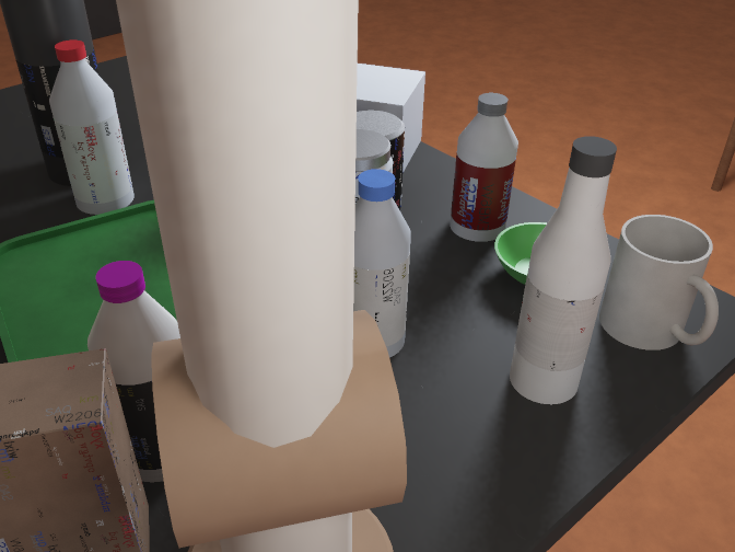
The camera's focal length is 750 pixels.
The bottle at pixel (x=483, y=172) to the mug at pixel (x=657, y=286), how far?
Estimated: 21.8 cm.
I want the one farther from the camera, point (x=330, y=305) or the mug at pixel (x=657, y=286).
The mug at pixel (x=657, y=286) lies farther out.
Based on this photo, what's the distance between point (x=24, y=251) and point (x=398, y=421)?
~60.2 cm
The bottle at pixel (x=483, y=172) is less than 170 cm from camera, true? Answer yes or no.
Yes.
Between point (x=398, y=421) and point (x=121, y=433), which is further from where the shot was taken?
Point (x=121, y=433), I'd say.
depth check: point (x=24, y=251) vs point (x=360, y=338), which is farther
Point (x=24, y=251) is the farther one.
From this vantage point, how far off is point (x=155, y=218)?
86.4 cm, roughly.
